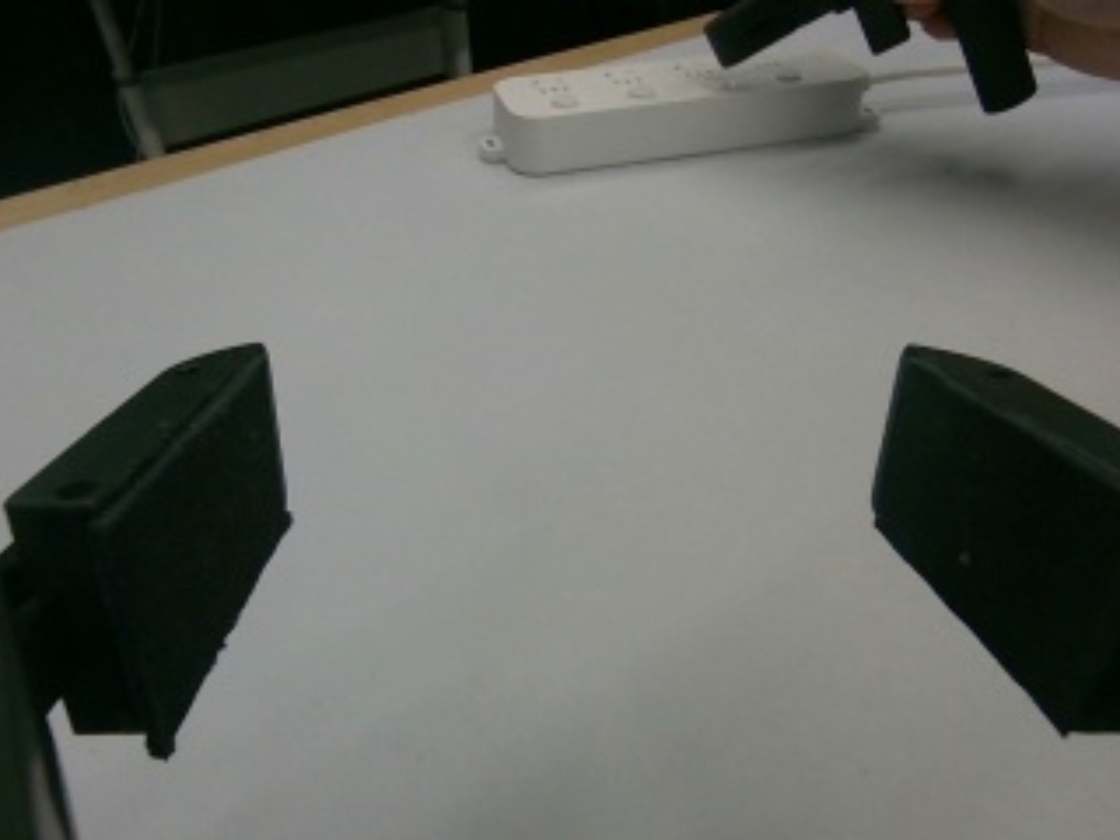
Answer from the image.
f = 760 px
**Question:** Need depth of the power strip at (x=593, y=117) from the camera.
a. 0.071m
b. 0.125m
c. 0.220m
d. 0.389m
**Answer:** d.

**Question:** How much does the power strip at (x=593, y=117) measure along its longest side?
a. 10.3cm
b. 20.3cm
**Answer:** b.

